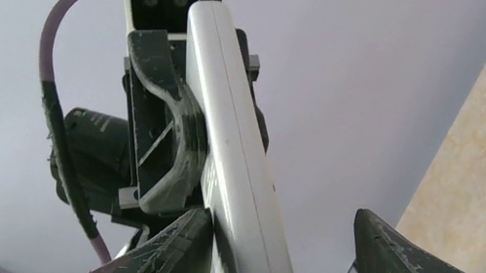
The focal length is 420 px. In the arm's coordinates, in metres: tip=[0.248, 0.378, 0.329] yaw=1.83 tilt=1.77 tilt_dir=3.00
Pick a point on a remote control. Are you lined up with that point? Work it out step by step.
Remote control: at (247, 214)
Going straight down, the gripper lands at: (281, 217)
Offset right in the picture ≈ 0.009 m (measured in the arm's xy plane; from this camera angle, the point appears left of the landing spot)
Offset up in the picture ≈ -0.022 m
Picture right, in the arm's axes = (cos(yaw), sin(yaw)) = (cos(1.83), sin(1.83)) = (-0.256, 0.967)
Picture up, in the arm's axes = (-sin(yaw), cos(yaw)) = (-0.967, -0.256)
Move = offset right * picture right + offset up * picture up = 0.009 * (-0.256, 0.967) + (-0.022) * (-0.967, -0.256) = (0.019, 0.014) m
New position = tip + move = (0.248, 0.378) + (0.019, 0.014) = (0.267, 0.392) m
Distance to move = sqrt(0.019^2 + 0.014^2) = 0.024 m
Lined up (within 0.02 m)? 0.024 >= 0.02, so no
